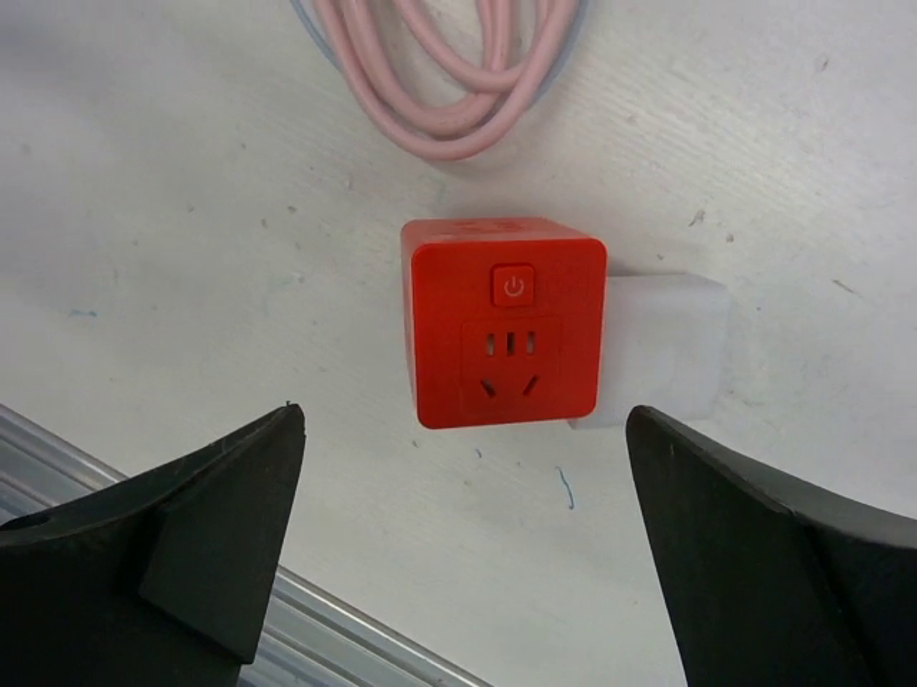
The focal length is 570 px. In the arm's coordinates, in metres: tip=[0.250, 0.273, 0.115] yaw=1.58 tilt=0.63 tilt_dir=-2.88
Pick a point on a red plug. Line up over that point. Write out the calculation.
Red plug: at (505, 294)
Where the gripper would land: (481, 387)
Gap right in the picture ≈ 0.006 m
Gap up in the picture ≈ 0.030 m
Picture right, in the arm's axes = (cos(yaw), sin(yaw)) = (cos(1.58), sin(1.58)) = (-0.009, 1.000)
Picture up, in the arm's axes = (-sin(yaw), cos(yaw)) = (-1.000, -0.009)
Move = gap right · picture right + gap up · picture up = 0.006 · (-0.009, 1.000) + 0.030 · (-1.000, -0.009) = (-0.030, 0.006) m
Target = tip + move = (0.250, 0.273) + (-0.030, 0.006) = (0.220, 0.279) m
Distance to move = √((-0.030)² + 0.006²) = 0.031 m
Lined up before the move (within 0.02 m)? 0.031 ≥ 0.02, so no
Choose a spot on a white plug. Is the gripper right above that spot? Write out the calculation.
White plug: at (664, 339)
Where the gripper would land: (481, 387)
Gap right in the picture ≈ 0.059 m
Gap up in the picture ≈ 0.007 m
Picture right, in the arm's axes = (cos(yaw), sin(yaw)) = (cos(1.58), sin(1.58)) = (-0.009, 1.000)
Picture up, in the arm's axes = (-sin(yaw), cos(yaw)) = (-1.000, -0.009)
Move = gap right · picture right + gap up · picture up = 0.059 · (-0.009, 1.000) + 0.007 · (-1.000, -0.009) = (-0.008, 0.059) m
Target = tip + move = (0.250, 0.273) + (-0.008, 0.059) = (0.242, 0.332) m
Distance to move = √((-0.008)² + 0.059²) = 0.060 m
Lined up (within 0.02 m)? 0.060 ≥ 0.02, so no
